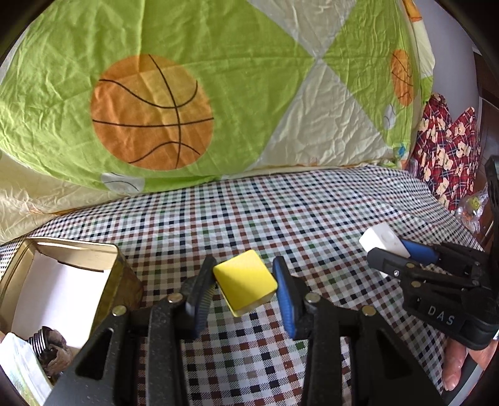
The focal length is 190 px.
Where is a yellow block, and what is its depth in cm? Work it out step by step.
Location: (246, 284)
Edge pixels: (222, 294), (268, 270)
Span in pixels = √((268 − 222)² + (294 − 270)²) = 52 px
True span ≈ 2.8 cm
Depth = focal length × true span ÷ span in pixels = 190 × 2.8 ÷ 52 = 10.2 cm
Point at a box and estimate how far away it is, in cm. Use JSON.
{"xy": [123, 286], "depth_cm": 11.9}
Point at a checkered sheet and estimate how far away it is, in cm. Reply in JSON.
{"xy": [307, 217], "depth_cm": 23.8}
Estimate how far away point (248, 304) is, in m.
0.091
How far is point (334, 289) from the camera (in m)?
0.157
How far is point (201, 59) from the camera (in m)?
0.164
